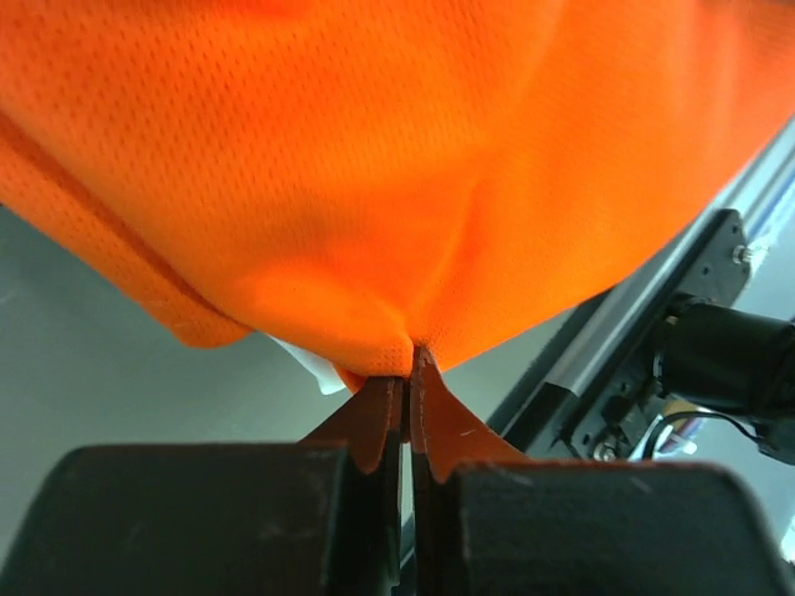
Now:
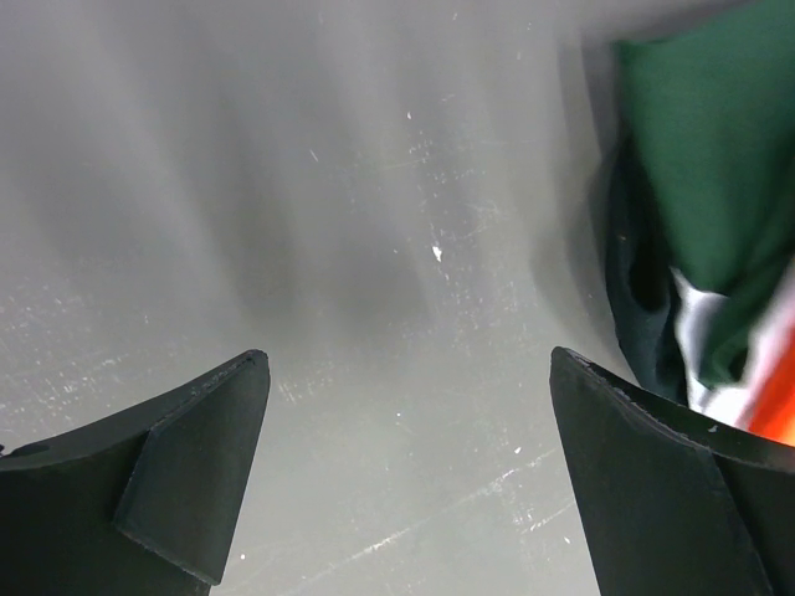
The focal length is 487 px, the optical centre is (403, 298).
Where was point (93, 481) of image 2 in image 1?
on the gripper
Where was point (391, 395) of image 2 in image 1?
out of view
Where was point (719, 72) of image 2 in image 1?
out of view
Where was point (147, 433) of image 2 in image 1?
on the gripper
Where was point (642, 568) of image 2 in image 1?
on the gripper
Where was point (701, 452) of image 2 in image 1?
on the gripper
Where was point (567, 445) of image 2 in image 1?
on the gripper
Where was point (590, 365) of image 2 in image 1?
on the gripper
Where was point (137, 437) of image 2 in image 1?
on the gripper
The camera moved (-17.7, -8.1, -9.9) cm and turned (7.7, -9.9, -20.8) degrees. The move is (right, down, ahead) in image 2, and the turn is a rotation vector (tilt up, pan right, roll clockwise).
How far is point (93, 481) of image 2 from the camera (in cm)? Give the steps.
Same point in image 1: it moves with the camera, so can't triangulate
Depth ≈ 6.8 cm
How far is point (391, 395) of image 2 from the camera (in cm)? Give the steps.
Same point in image 1: out of view, so can't triangulate
Depth ≈ 20.1 cm
